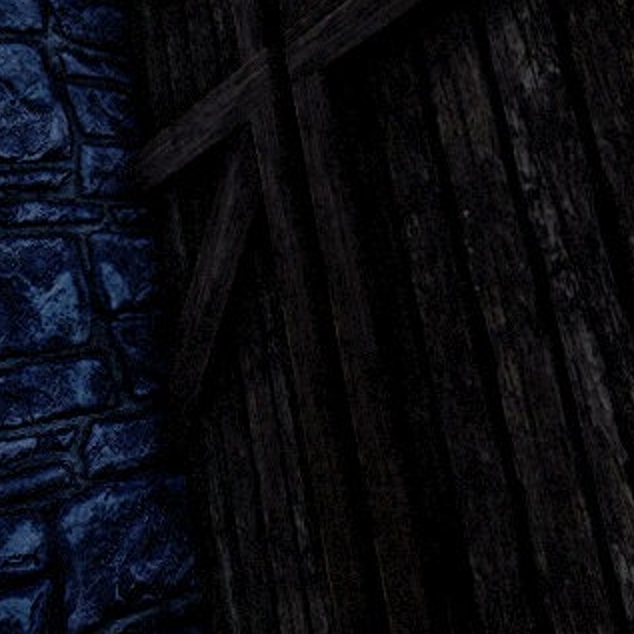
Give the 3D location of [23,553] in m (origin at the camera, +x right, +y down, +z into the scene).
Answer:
(-1.18, 0.92, 2.88)

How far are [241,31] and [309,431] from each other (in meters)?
1.52

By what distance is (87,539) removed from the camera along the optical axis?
3.03 meters

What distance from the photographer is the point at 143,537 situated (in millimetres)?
3176

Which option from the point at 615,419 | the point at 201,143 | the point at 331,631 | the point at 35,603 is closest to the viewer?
the point at 615,419

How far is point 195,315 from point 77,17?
1742 mm

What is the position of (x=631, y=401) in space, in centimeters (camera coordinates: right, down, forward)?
(73, 18, 148)

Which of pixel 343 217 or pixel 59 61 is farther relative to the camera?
pixel 59 61

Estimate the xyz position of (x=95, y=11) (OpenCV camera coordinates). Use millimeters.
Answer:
(-1190, -1654, 3308)

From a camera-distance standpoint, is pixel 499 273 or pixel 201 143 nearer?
pixel 499 273

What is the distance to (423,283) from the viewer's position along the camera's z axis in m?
1.93

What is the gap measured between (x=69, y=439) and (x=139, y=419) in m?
0.32

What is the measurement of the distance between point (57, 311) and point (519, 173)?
2259mm

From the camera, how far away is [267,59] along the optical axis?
7.41ft

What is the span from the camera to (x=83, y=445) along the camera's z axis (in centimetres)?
306

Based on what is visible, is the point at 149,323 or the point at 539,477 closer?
the point at 539,477

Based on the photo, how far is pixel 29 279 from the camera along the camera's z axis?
9.80ft

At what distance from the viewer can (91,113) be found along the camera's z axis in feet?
10.6

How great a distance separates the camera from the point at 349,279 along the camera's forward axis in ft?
6.75

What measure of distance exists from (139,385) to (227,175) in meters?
1.20

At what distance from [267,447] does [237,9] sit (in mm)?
1748

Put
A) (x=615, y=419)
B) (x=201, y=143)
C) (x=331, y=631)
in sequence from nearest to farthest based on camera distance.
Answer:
(x=615, y=419), (x=331, y=631), (x=201, y=143)

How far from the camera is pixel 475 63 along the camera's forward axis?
1.66 m
